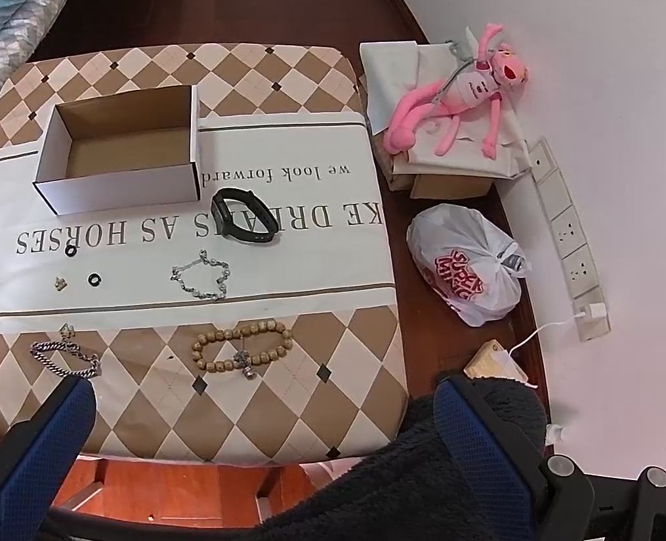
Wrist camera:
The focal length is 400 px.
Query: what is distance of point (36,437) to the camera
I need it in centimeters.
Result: Roughly 6.8 cm.
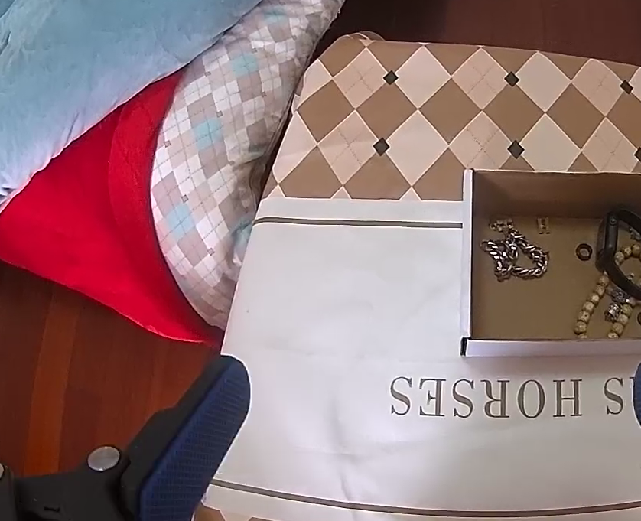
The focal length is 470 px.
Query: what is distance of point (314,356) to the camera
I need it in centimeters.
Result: Roughly 36.8 cm.
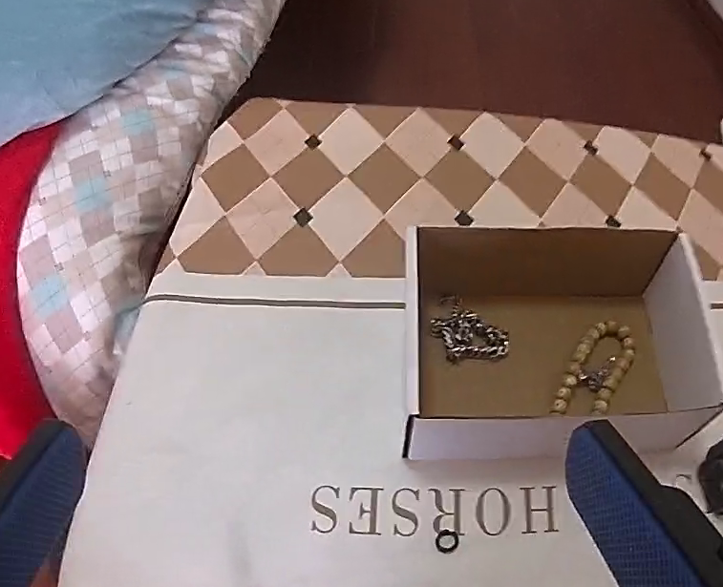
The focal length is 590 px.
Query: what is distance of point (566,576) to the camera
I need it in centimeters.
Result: Roughly 29.6 cm.
